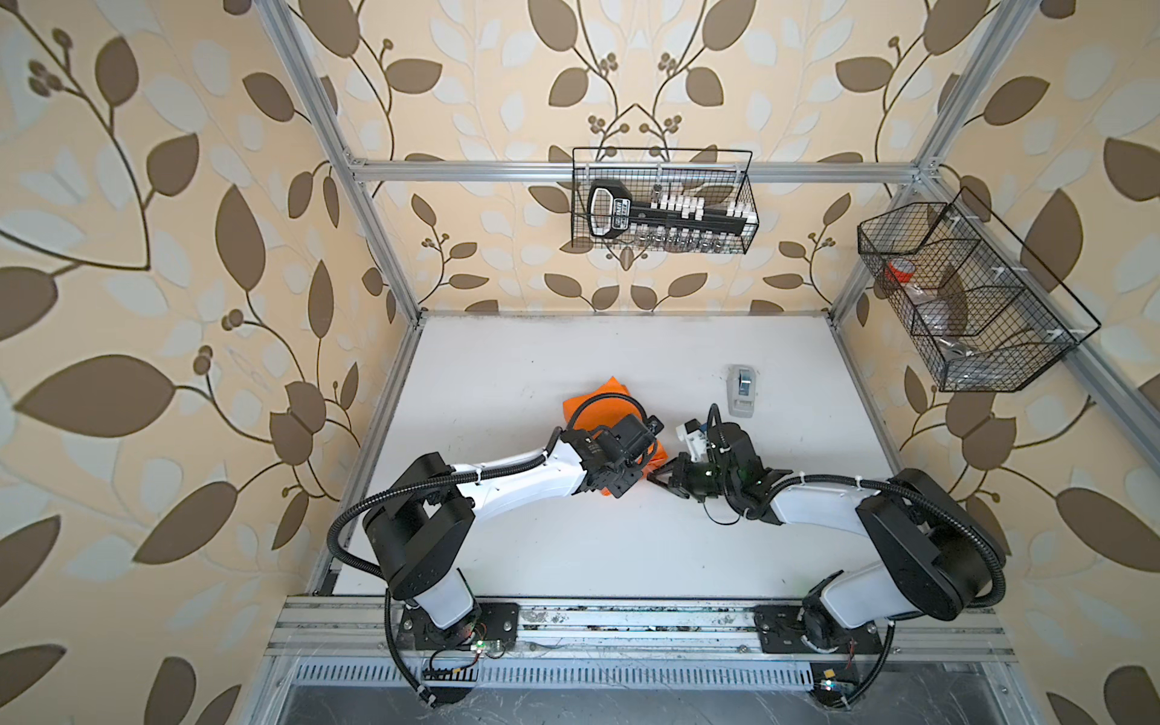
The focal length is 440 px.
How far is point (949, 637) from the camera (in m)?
0.76
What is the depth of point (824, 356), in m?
1.15
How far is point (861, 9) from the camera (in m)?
0.73
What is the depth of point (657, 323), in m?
1.23
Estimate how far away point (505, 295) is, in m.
1.21
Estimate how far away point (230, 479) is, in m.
0.66
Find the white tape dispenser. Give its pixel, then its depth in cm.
(741, 379), 102.3 cm
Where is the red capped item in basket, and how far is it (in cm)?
(900, 267), 88.6 cm
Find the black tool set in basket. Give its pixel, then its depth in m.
(611, 212), 0.861 m
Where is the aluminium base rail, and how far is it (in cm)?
(325, 643), 74.2 cm
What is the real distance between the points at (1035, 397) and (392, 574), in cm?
94.7
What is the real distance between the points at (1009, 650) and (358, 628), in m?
1.10
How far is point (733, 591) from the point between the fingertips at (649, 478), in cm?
24.4
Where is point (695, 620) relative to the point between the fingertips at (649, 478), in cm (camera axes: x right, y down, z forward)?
6.7, 21.3, -11.5
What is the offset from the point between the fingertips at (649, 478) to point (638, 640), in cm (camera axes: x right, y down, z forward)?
-3.3, 23.6, -13.5
